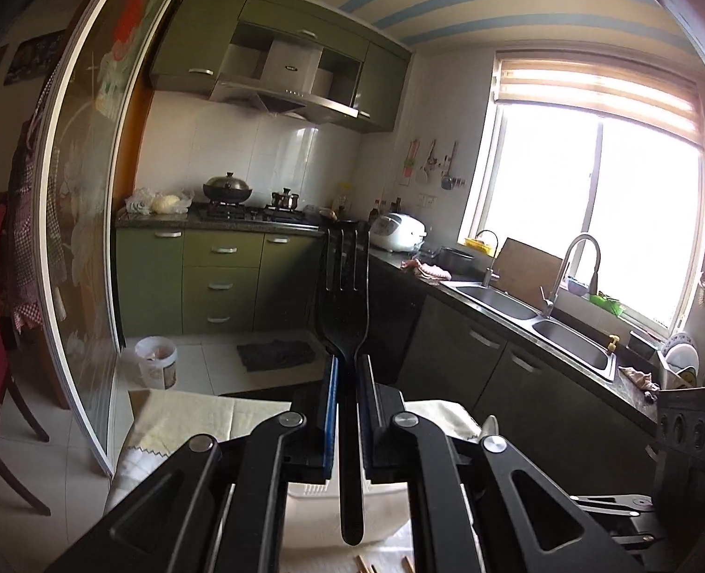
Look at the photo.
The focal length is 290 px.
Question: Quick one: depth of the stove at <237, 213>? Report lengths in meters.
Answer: 1.67 meters

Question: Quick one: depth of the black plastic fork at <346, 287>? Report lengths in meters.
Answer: 0.14 meters

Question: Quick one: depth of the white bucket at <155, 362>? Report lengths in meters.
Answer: 1.10 meters

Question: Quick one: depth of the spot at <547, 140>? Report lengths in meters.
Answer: 1.21 meters

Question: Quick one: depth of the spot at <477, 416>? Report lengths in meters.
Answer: 0.92 meters

